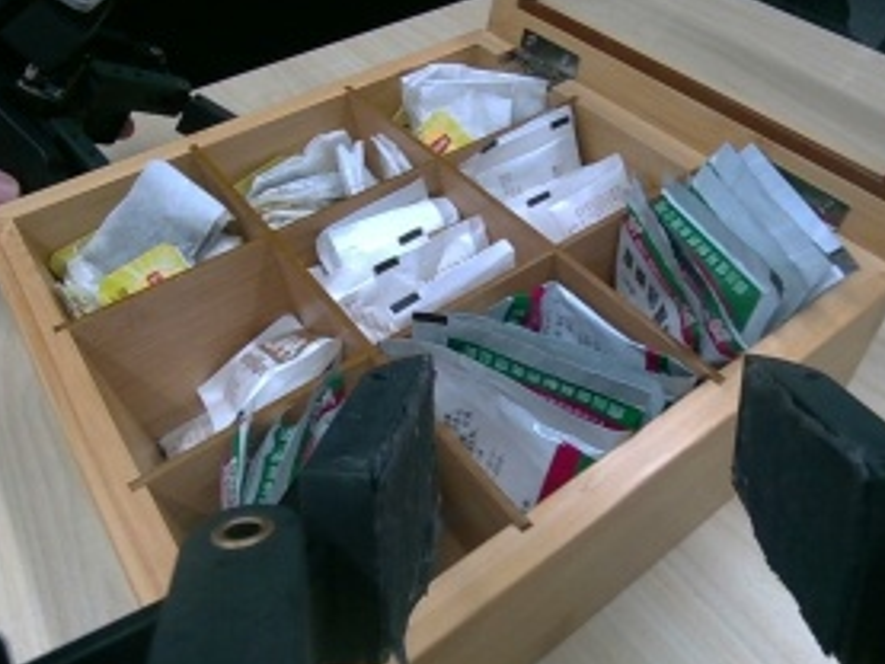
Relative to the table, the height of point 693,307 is 8.1 cm.
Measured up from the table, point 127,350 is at 5.6 cm.
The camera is 22.7 cm above the table.
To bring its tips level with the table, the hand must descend 13.7 cm.
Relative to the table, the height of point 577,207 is 5.8 cm.
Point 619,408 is 6.9 cm above the table.
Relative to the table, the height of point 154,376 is 4.0 cm.
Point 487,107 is 6.9 cm above the table.
